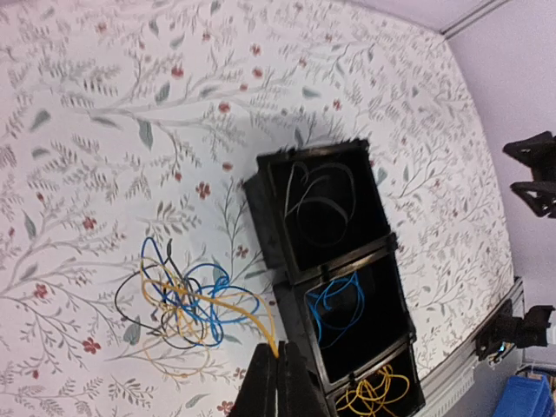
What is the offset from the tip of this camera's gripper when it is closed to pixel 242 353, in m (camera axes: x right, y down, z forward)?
(-0.037, 0.114, 0.207)

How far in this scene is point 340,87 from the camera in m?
0.42

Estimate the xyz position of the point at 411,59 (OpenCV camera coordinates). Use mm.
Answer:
(287, -306, 530)

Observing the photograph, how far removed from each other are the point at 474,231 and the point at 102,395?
0.68 metres

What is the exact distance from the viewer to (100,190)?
26.9cm

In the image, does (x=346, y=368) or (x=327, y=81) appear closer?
(x=346, y=368)

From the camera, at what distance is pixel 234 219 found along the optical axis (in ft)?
1.06

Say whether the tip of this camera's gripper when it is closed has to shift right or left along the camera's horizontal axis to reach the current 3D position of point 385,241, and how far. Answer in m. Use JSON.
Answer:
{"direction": "right", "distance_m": 0.119}

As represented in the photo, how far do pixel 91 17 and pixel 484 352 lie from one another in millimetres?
912

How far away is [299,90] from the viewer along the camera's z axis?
390 mm

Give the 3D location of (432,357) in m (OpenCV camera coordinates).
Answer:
(0.274, 0.267, 0.421)

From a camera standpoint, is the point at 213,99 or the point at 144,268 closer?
the point at 144,268

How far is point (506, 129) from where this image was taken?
0.60 metres

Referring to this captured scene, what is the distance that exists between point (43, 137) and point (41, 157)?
0.02 meters

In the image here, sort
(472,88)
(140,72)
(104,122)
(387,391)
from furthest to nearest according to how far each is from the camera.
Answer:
(472,88) > (387,391) > (140,72) > (104,122)

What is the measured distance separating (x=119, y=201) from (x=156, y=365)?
175 mm

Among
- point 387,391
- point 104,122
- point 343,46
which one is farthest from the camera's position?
point 343,46

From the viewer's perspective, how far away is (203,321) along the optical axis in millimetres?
291

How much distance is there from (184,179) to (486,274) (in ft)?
2.08

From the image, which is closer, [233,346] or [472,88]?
[233,346]

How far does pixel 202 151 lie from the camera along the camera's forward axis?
32.1 cm

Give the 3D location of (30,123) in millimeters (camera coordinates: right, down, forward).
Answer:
(-270, -89, 242)

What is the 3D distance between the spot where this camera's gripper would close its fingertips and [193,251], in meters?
0.22

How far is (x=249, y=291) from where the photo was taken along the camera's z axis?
0.32m

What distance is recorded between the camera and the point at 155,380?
0.26 m

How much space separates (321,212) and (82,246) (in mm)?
277

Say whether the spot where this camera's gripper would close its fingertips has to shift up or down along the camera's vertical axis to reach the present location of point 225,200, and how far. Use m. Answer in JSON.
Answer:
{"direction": "up", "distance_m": 0.057}
